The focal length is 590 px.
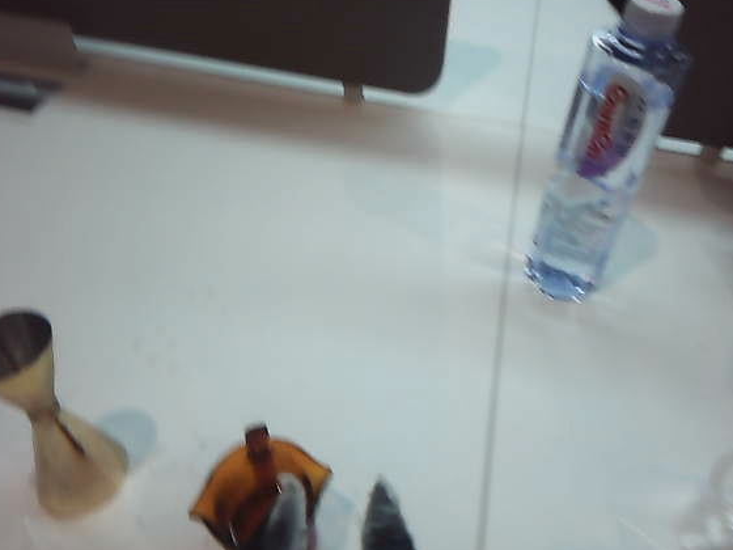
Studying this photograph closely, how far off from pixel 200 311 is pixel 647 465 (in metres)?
0.339

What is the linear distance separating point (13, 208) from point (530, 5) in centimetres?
75.3

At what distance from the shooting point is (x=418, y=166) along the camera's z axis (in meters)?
0.610

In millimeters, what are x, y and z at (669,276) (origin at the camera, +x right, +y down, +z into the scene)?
(264, 2, 510)

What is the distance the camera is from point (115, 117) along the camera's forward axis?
65.3 centimetres

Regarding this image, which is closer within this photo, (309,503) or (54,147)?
(309,503)

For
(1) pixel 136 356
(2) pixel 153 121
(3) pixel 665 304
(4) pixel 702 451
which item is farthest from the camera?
(2) pixel 153 121

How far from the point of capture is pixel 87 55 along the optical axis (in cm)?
74.3

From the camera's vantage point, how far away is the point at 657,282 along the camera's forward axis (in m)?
0.506

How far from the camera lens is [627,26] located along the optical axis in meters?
0.359

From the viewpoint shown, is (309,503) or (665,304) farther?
(665,304)

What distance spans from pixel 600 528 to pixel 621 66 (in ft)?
0.921

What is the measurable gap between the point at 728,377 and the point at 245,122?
519 millimetres

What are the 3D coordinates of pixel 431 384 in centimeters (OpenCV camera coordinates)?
(4.7, 7.9, 42.9)

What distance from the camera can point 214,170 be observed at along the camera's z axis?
1.951ft

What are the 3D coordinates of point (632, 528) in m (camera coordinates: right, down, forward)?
(0.161, 0.153, 0.359)

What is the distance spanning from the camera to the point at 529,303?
1.592 feet

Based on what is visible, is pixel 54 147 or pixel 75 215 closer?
pixel 75 215

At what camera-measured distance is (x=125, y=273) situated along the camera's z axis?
49.8 cm

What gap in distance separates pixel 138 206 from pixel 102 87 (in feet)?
0.741

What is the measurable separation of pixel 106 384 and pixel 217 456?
101 mm

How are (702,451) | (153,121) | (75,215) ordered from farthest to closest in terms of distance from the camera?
(153,121)
(75,215)
(702,451)

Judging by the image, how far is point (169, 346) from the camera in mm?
448
